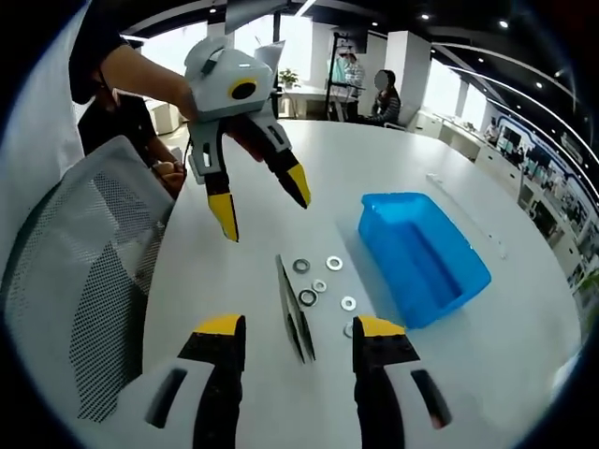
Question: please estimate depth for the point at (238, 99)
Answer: 0.146 m

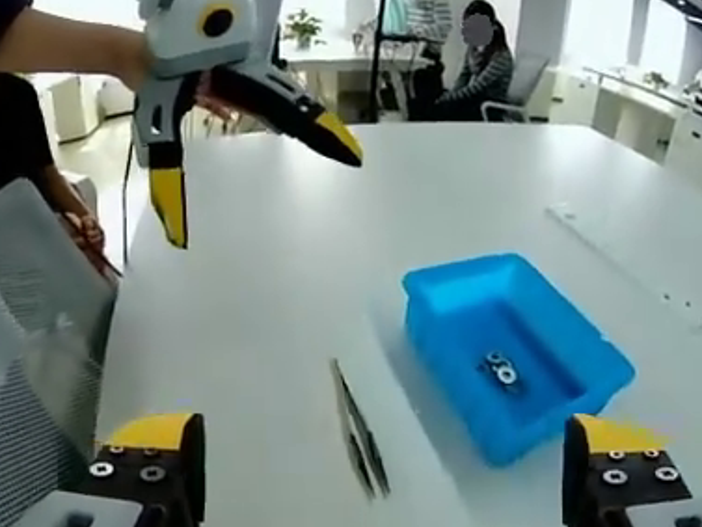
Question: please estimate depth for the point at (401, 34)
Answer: 1.734 m

